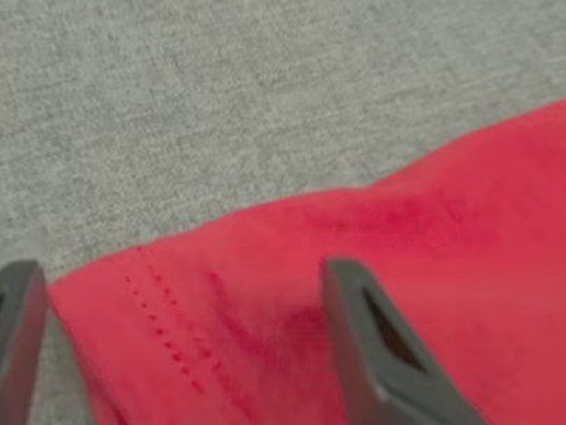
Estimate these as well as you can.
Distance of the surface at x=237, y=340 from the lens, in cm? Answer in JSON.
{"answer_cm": 11.5}
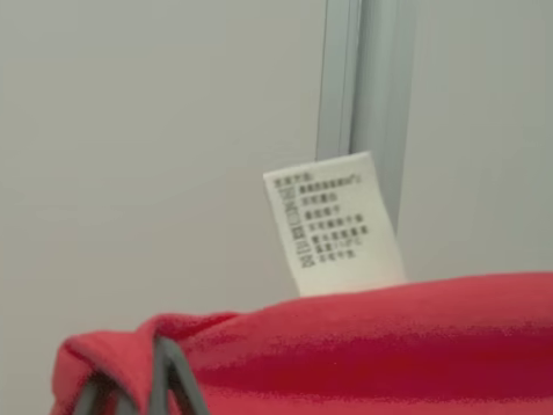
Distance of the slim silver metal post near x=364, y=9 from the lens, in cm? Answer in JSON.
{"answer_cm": 48.7}
